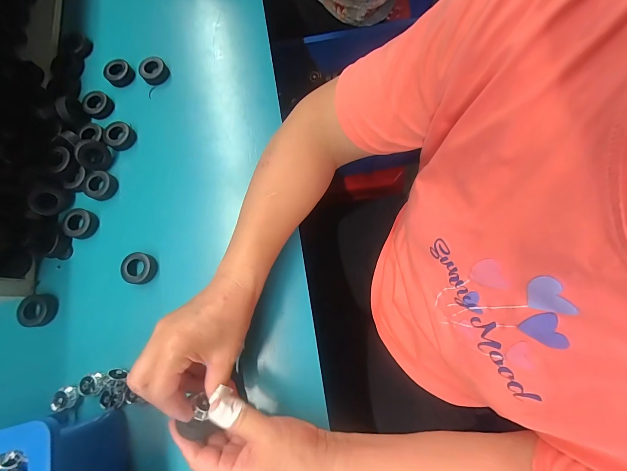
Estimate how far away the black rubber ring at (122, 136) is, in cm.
40.9
